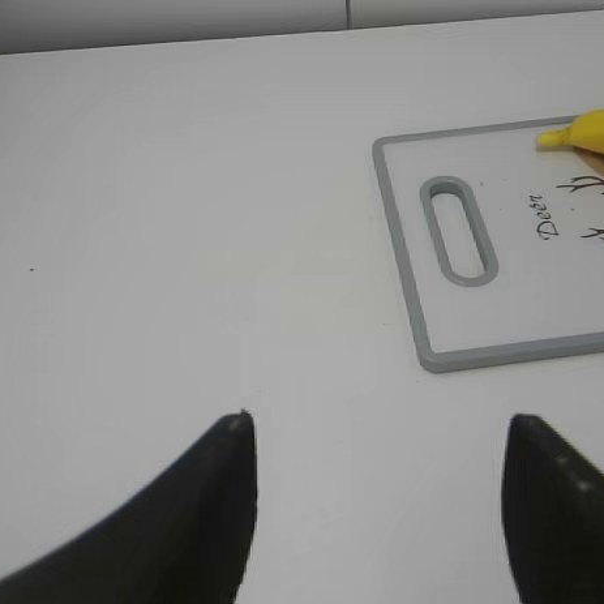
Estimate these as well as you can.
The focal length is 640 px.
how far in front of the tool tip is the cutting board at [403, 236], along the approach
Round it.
roughly 35 centimeters

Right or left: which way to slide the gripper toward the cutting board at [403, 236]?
right

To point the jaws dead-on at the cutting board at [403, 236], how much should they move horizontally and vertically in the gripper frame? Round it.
right by 2 centimeters, down by 5 centimeters

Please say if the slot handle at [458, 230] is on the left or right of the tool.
right

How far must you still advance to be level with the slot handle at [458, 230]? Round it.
roughly 35 centimeters

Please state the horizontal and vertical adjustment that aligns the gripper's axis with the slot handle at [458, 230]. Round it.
right by 6 centimeters, down by 5 centimeters

